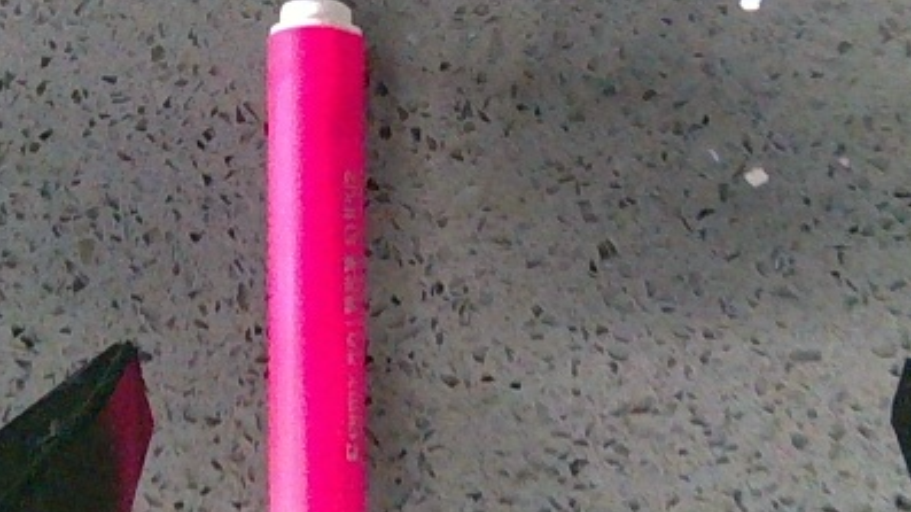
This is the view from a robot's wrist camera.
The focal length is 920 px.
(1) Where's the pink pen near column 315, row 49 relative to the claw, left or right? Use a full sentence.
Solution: The side of the gripper that the pink pen near column 315, row 49 is on is the left.
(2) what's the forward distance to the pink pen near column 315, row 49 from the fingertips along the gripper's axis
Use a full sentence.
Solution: Along the tool axis, the pink pen near column 315, row 49 sits beyond the tool tip by 0.055 metres.
